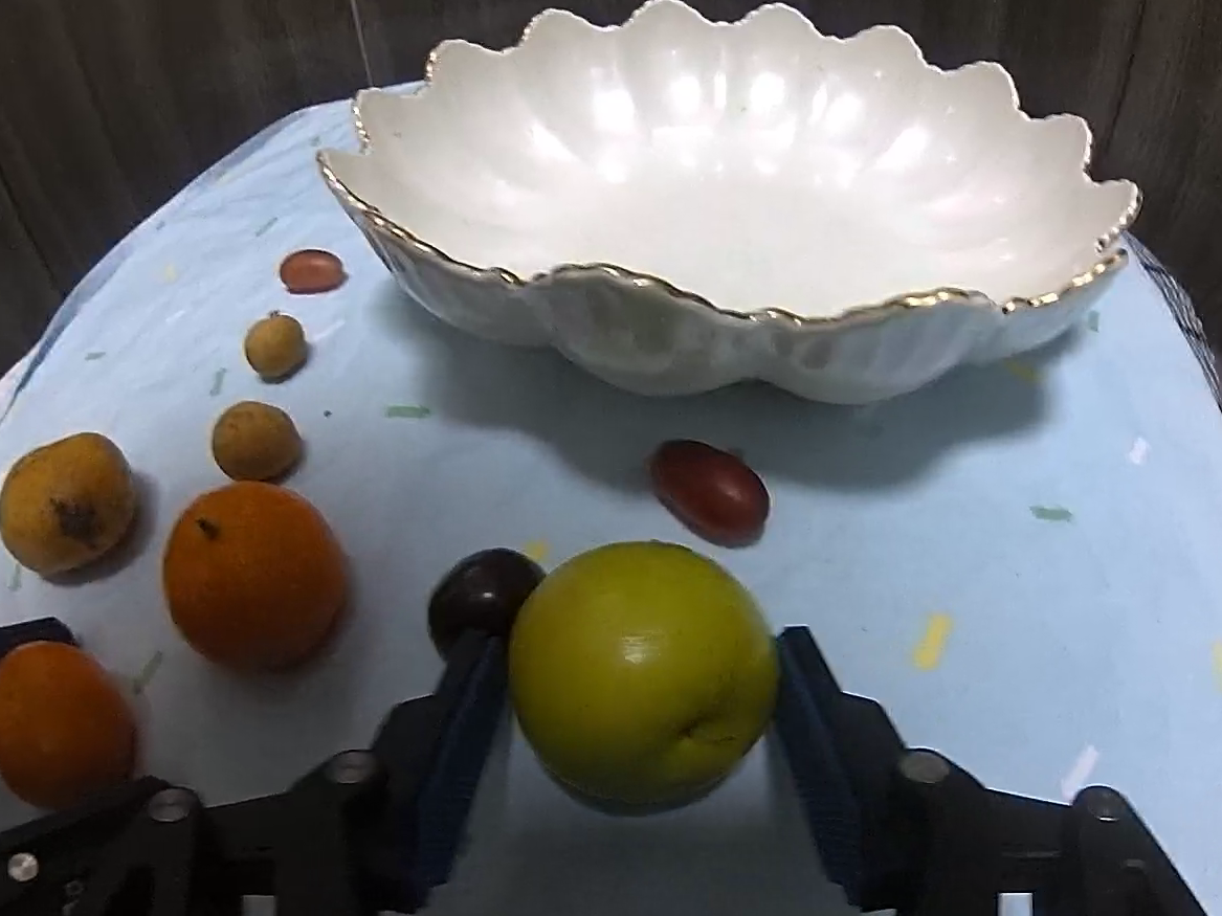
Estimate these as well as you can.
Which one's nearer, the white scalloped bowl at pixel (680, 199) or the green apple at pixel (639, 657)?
the green apple
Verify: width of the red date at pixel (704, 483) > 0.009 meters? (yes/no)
yes
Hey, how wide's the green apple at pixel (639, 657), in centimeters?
around 4.5 centimeters
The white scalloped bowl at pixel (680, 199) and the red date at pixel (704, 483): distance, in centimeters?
around 15.5 centimeters
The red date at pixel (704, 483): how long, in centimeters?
around 3.4 centimeters
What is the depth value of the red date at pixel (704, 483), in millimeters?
around 153 millimeters
